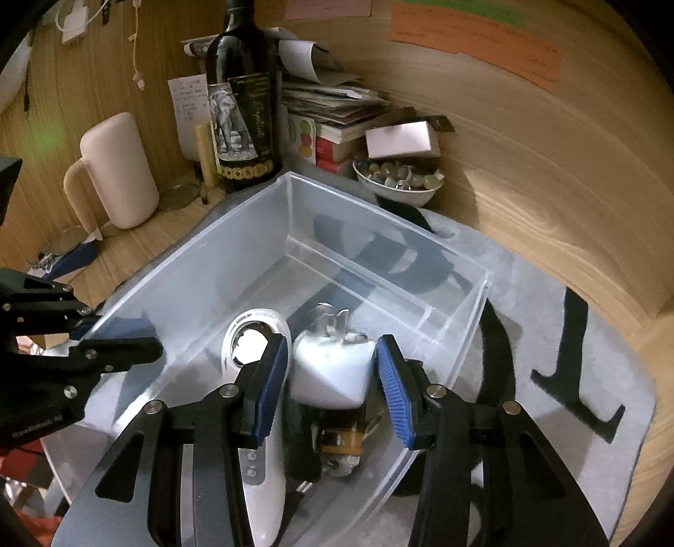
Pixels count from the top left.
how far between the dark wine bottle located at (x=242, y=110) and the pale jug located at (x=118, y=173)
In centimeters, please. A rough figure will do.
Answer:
18 cm
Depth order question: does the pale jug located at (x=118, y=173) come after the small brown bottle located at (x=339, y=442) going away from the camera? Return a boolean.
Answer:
true
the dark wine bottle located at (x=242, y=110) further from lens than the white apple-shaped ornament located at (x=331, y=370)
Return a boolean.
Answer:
true
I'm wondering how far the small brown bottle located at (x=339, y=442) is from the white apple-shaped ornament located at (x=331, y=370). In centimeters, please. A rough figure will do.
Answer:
5 cm
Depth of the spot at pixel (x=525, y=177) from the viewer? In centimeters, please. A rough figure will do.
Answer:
23 cm
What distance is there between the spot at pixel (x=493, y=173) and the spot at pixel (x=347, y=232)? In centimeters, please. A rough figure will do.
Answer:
22 cm
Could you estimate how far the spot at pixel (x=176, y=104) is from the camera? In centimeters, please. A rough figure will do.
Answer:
27 cm
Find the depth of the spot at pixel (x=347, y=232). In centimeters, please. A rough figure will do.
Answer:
19 cm
